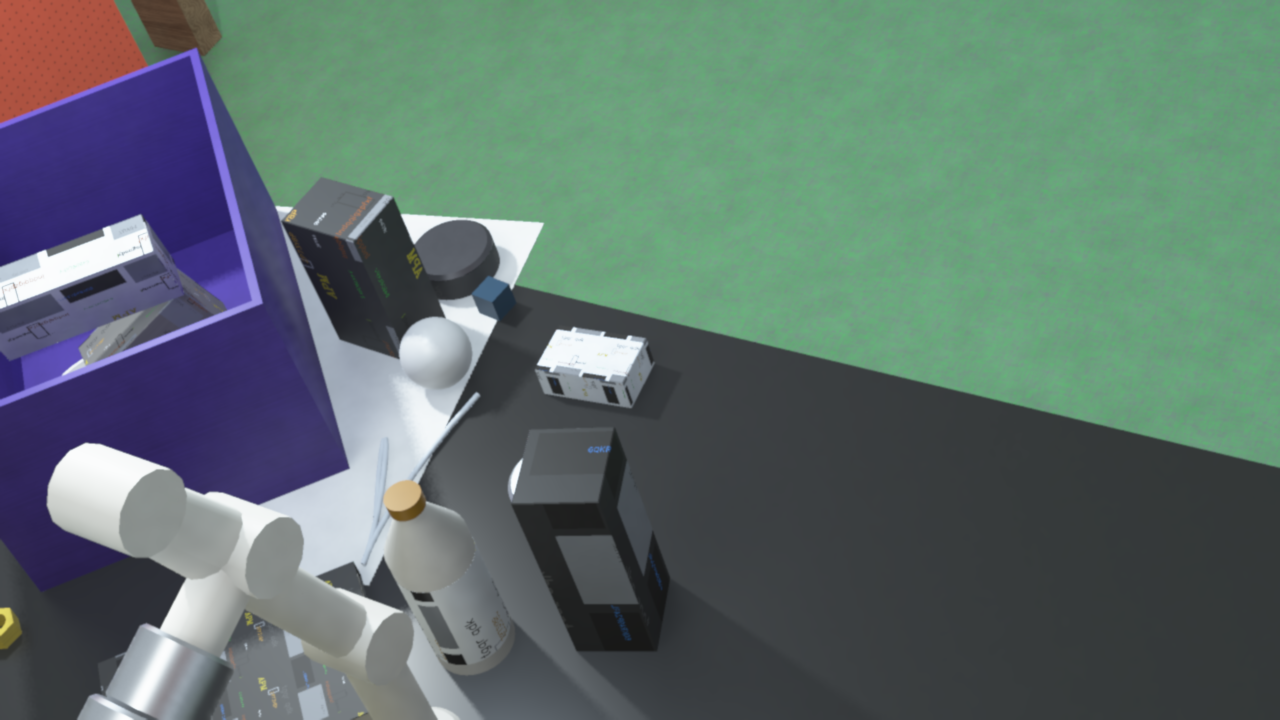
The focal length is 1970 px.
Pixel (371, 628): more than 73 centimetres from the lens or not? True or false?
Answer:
true
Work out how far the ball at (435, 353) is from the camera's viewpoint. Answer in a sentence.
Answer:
The range from the camera to the ball at (435, 353) is 179 centimetres.
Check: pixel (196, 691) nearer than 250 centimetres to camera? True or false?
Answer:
true
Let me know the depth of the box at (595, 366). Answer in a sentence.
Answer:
The box at (595, 366) is at a depth of 177 centimetres.
